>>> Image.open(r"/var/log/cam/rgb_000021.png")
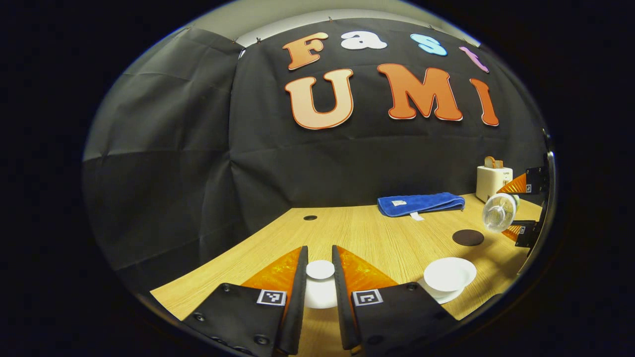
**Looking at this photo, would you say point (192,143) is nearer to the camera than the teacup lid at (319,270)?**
No

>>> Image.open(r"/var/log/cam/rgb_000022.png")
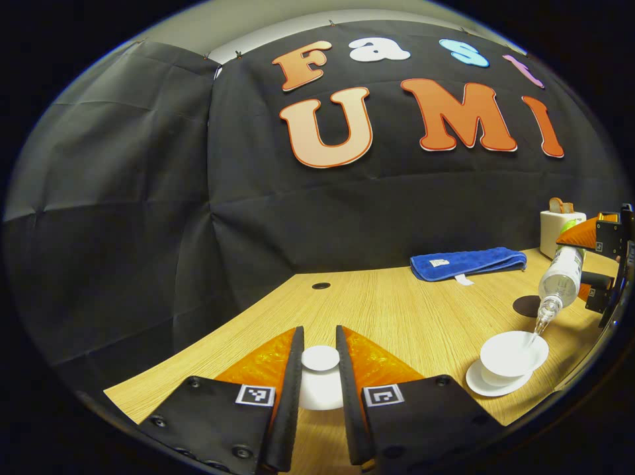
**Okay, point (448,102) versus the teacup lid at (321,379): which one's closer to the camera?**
The teacup lid at (321,379)

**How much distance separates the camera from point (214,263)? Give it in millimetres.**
664mm

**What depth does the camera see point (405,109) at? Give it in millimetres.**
503mm

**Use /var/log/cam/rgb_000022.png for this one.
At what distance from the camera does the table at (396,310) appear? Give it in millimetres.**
399mm

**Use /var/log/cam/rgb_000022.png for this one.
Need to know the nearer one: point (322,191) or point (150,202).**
Point (150,202)

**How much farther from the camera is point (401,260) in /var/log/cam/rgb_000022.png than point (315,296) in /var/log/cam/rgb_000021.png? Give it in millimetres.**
577mm

